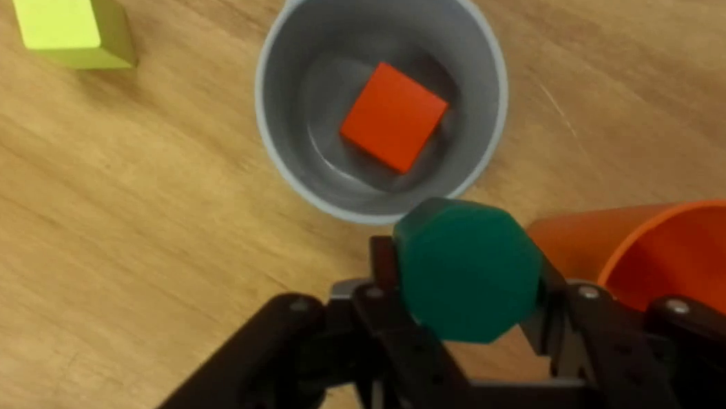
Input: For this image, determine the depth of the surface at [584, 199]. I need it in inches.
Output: approx. 9.3 in
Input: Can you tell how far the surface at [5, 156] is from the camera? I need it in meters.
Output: approx. 0.226 m
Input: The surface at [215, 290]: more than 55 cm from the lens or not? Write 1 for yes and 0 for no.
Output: 0
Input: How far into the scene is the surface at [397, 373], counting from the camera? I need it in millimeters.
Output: approx. 89 mm
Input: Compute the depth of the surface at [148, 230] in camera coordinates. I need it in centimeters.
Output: approx. 23.0 cm
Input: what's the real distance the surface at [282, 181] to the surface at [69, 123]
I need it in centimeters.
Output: approx. 9.8 cm
